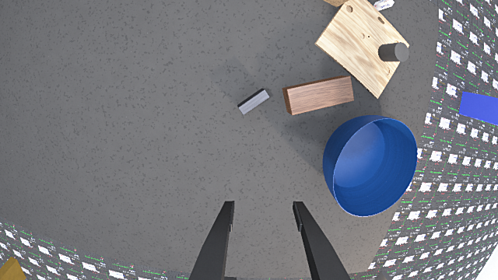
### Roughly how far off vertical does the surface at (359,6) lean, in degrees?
90

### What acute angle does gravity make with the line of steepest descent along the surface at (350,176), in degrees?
90

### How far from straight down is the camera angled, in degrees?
16

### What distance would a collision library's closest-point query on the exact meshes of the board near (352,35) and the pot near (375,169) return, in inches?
2.0

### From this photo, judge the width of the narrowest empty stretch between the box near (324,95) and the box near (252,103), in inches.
1.4

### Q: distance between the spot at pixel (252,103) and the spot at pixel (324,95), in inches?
6.1

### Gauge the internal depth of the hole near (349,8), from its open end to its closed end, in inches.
0.3

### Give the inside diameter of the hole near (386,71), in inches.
0.9

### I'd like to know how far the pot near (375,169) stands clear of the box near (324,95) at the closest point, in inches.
1.5

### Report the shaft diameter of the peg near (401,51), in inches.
1.8

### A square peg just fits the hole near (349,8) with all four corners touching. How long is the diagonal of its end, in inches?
0.7

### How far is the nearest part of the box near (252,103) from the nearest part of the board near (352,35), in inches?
6.2

